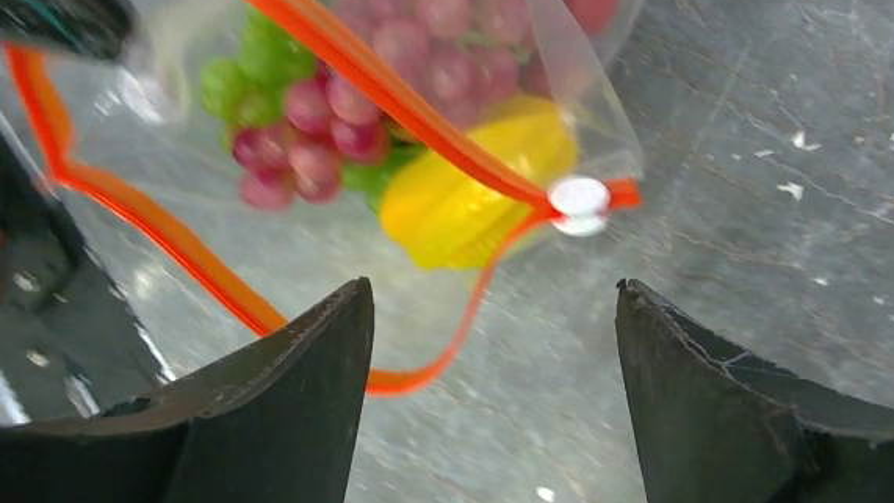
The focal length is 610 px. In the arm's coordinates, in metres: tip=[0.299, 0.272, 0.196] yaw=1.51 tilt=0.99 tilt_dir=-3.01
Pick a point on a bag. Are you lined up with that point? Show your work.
Bag: at (360, 86)
Going straight down, the gripper lands at: (589, 274)
Offset right in the picture ≈ -0.027 m
Offset up in the picture ≈ 0.047 m
Picture right, in the arm's axes = (cos(yaw), sin(yaw)) = (cos(1.51), sin(1.51)) = (0.061, 0.998)
Picture up, in the arm's axes = (-sin(yaw), cos(yaw)) = (-0.998, 0.061)
Move = offset right × picture right + offset up × picture up = -0.027 × (0.061, 0.998) + 0.047 × (-0.998, 0.061) = (-0.049, -0.024) m
Goal = tip + move = (0.299, 0.272) + (-0.049, -0.024) = (0.250, 0.248) m
Length of the move = √((-0.049)² + (-0.024)²) = 0.055 m
Lined up (within 0.02 m)? 0.055 ≥ 0.02, so no
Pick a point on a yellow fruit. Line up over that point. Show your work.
Yellow fruit: at (450, 223)
Going straight down, the gripper lands at: (589, 274)
Offset right in the picture ≈ -0.042 m
Offset up in the picture ≈ 0.022 m
Picture right, in the arm's axes = (cos(yaw), sin(yaw)) = (cos(1.51), sin(1.51)) = (0.061, 0.998)
Picture up, in the arm's axes = (-sin(yaw), cos(yaw)) = (-0.998, 0.061)
Move = offset right × picture right + offset up × picture up = -0.042 × (0.061, 0.998) + 0.022 × (-0.998, 0.061) = (-0.025, -0.041) m
Goal = tip + move = (0.299, 0.272) + (-0.025, -0.041) = (0.274, 0.231) m
Length of the move = √((-0.025)² + (-0.041)²) = 0.048 m
Lined up to begin with (within 0.02 m)? 0.048 ≥ 0.02, so no
